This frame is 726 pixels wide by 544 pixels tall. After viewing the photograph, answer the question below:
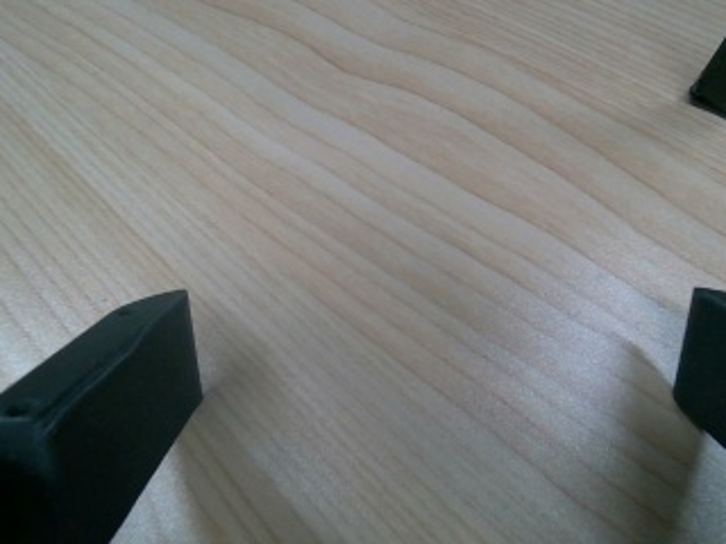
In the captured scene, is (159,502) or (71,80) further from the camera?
(71,80)

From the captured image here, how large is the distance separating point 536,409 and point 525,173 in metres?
0.058

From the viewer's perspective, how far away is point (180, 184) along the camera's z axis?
0.400ft

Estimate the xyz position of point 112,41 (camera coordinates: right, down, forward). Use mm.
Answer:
(-73, -67, 147)

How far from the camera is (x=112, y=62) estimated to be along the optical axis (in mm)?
143

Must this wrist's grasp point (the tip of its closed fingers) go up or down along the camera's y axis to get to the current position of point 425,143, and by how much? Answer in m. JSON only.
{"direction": "up", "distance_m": 0.039}

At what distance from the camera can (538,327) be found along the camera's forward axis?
0.101 metres

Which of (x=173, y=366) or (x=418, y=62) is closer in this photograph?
(x=173, y=366)

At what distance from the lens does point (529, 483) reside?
88 millimetres

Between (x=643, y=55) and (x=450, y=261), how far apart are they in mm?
92

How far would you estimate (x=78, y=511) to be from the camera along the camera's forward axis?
2.23 inches

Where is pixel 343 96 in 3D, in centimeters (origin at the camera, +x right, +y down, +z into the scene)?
(-0.5, -4.8, 13.4)

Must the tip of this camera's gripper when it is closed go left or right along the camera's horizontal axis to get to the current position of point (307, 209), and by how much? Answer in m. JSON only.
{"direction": "left", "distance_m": 0.028}

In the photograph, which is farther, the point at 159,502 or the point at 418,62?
the point at 418,62

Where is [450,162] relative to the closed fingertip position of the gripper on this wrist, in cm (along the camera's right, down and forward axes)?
(0.7, -3.4, 1.1)

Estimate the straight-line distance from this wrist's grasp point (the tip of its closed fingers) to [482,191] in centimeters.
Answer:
3.0

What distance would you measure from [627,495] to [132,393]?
0.275ft

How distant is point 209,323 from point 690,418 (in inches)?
3.84

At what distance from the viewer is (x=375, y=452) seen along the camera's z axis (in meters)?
0.092

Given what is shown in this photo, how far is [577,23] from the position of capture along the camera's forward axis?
146mm

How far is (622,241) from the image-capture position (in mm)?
110

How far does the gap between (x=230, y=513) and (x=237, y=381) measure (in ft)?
0.077

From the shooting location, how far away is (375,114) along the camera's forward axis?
0.131 metres

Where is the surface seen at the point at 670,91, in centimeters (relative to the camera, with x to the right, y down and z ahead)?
(8.5, -5.0, 13.1)

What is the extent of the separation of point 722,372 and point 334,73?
0.380ft
